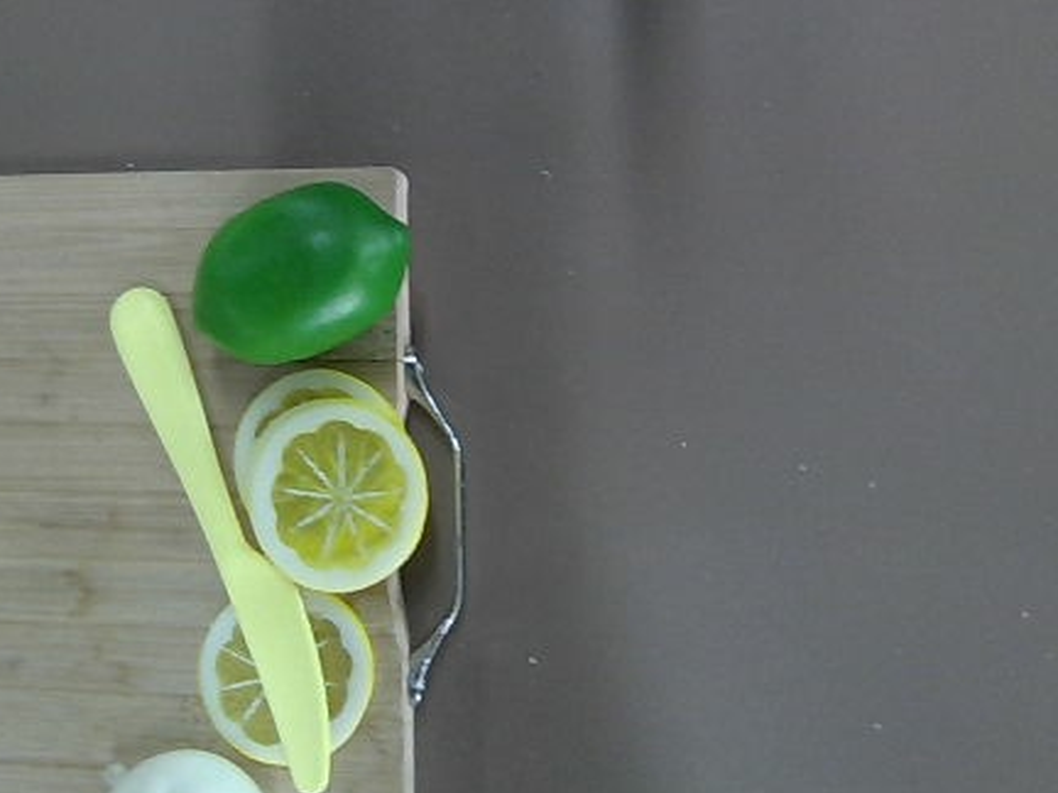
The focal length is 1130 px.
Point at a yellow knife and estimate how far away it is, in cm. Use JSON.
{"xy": [265, 600], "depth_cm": 36.7}
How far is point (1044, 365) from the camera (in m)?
0.365
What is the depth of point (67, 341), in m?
0.390
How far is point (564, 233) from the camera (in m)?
0.387
